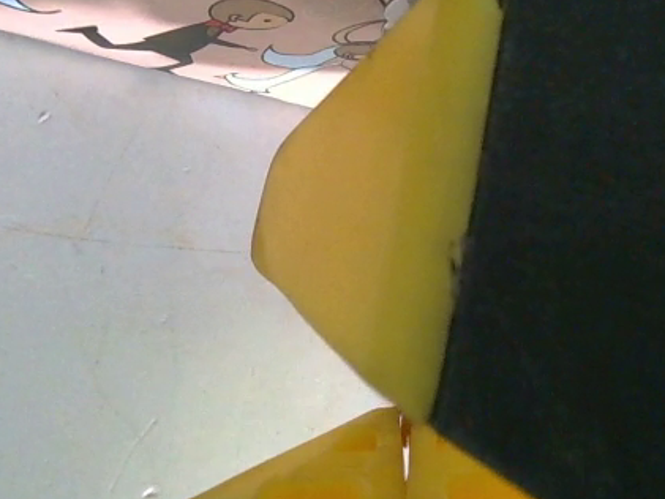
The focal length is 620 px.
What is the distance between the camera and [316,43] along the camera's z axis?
11.5cm

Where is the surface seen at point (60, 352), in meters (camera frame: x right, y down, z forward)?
(-0.042, 0.016, 0.103)

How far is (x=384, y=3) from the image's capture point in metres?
0.10

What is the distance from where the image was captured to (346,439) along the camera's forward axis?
0.08m

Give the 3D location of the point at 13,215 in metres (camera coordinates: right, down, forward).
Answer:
(-0.049, -0.005, 0.100)

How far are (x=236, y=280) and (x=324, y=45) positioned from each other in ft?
0.16

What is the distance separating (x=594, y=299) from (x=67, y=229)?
9.0cm

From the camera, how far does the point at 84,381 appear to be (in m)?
0.10

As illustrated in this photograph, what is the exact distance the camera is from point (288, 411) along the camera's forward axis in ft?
0.44

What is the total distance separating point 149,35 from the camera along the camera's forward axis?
109mm

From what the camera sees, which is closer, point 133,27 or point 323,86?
point 133,27

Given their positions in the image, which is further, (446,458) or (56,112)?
(56,112)

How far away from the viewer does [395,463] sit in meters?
0.07

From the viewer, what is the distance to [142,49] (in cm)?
11.4

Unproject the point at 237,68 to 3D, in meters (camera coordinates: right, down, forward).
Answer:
(-0.019, -0.036, 0.126)

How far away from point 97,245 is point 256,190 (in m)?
0.04

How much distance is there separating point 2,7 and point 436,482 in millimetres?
92

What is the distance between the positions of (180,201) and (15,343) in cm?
3.8

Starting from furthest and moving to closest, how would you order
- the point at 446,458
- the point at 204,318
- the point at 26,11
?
the point at 204,318 > the point at 26,11 > the point at 446,458

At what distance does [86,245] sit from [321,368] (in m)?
0.06

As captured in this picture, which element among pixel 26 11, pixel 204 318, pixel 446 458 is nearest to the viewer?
pixel 446 458

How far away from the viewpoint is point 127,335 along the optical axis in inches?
4.36

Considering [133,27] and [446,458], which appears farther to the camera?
[133,27]
